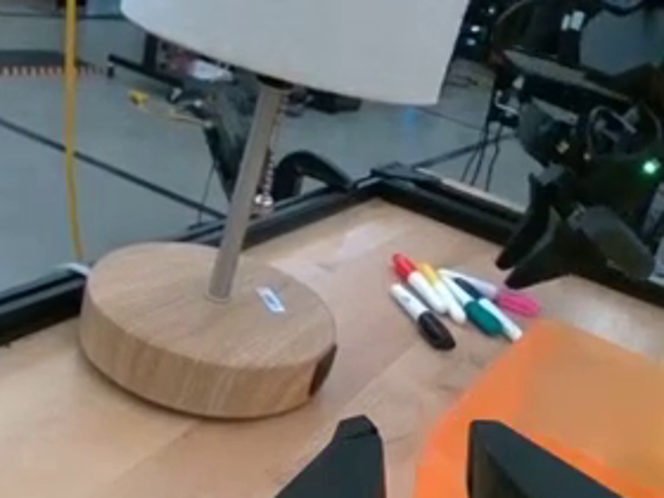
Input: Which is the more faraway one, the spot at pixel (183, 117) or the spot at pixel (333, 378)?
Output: spot at pixel (183, 117)
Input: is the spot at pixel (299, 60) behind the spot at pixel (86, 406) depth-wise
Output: No.
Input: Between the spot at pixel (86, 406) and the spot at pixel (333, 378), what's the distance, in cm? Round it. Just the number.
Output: 14
